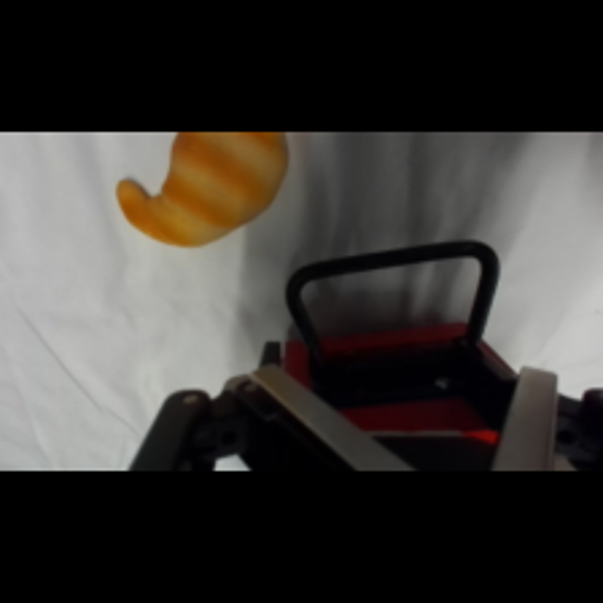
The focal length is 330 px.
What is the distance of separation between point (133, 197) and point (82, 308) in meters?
0.085

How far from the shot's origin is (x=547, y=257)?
0.652 feet

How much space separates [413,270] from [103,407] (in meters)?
0.240

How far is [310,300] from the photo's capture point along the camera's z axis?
20.7 centimetres

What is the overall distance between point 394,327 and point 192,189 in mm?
147

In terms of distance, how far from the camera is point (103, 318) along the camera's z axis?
21.1 centimetres

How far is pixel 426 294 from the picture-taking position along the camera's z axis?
0.680ft

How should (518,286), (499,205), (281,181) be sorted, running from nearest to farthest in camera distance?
1. (281,181)
2. (499,205)
3. (518,286)

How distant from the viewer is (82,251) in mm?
192

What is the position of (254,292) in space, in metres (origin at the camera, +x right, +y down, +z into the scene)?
(-0.030, -0.009, 0.205)

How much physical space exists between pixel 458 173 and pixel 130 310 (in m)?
0.212

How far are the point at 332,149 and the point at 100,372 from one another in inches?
8.33

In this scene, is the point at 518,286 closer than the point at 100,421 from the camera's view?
Yes

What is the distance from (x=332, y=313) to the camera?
0.695 feet

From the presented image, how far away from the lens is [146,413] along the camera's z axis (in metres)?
0.244

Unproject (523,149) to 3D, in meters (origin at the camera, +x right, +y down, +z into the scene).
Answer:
(0.118, -0.084, 0.173)

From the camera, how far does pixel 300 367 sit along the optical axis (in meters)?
0.174

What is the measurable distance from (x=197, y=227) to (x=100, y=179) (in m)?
0.063

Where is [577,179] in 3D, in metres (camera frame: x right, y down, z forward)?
(0.152, -0.070, 0.180)

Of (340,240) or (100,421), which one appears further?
(100,421)

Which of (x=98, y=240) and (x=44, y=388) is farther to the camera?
(x=44, y=388)

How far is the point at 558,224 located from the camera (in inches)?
7.50

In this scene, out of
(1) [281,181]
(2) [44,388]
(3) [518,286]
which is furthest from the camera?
(2) [44,388]
